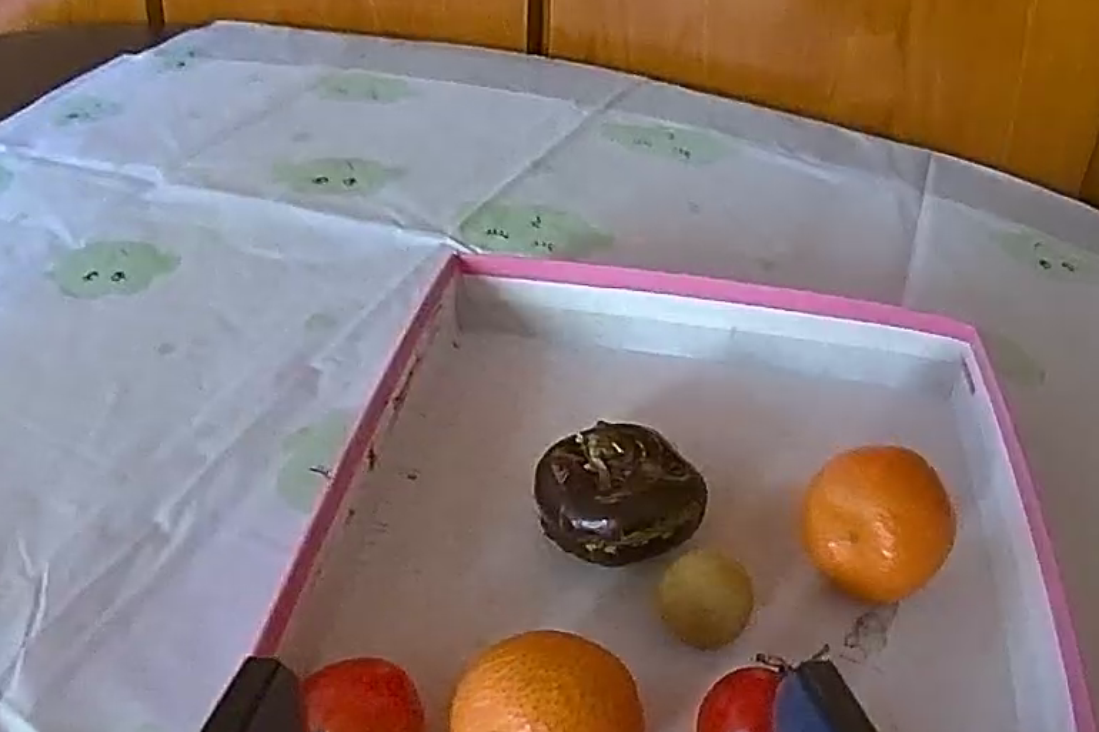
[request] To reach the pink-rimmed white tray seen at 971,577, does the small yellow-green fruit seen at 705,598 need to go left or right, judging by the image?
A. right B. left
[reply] A.
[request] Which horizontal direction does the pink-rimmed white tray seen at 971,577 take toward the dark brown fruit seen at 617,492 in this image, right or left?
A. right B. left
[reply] B.
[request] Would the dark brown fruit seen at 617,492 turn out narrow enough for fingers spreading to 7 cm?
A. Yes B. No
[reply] A.
